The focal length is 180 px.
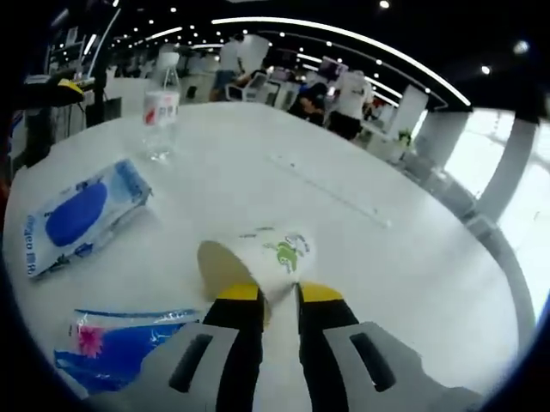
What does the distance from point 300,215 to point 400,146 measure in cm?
288.7

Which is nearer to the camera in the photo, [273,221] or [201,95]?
[273,221]

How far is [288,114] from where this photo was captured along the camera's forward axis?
0.871m

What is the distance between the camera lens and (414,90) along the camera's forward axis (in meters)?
3.218

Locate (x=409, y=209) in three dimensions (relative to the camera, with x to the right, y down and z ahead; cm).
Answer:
(36.3, 2.0, 41.2)

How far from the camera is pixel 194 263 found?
5.78 inches

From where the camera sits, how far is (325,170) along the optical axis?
16.01 inches

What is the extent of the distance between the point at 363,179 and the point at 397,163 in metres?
2.551

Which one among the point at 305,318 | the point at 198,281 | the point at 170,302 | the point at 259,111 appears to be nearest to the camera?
the point at 305,318

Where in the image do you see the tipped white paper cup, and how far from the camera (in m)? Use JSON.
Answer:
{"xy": [258, 255], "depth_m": 0.100}

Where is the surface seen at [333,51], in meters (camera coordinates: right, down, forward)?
(1.535, -4.188, 3.591)

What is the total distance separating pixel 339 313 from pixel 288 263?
0.160ft

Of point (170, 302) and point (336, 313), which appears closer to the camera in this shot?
point (336, 313)

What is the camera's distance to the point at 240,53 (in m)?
2.375

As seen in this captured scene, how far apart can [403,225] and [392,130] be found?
198.60 inches

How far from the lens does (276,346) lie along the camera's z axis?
11.1 cm

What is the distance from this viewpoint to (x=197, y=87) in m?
3.361

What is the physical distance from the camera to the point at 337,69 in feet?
7.490
